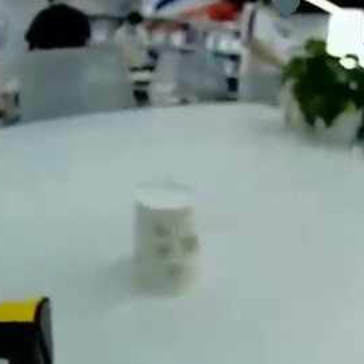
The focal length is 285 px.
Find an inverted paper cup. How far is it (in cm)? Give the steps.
Pixel: (166, 239)
Edges: (135, 240), (197, 240)
Apparent size = 197 - 135 = 62 px
Physical size ~ 5.4 cm
Distance from the camera = focal length * physical size / apparent size = 285 * 5.4 / 62 = 24.8 cm
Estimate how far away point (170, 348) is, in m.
0.185
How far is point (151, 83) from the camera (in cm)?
258.1
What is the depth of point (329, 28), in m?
5.107
